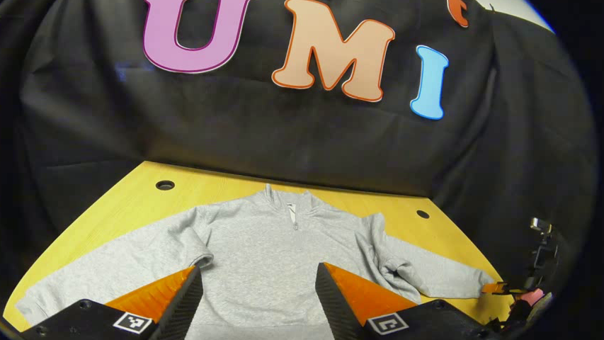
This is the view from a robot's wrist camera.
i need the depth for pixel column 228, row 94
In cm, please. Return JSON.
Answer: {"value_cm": 52.0}
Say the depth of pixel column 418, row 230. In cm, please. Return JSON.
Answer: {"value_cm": 59.3}
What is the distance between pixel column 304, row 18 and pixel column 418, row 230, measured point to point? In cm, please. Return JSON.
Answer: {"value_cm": 72.1}
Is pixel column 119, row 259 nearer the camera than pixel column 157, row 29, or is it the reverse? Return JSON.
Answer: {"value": "pixel column 119, row 259"}
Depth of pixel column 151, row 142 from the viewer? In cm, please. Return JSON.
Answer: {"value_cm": 54.3}
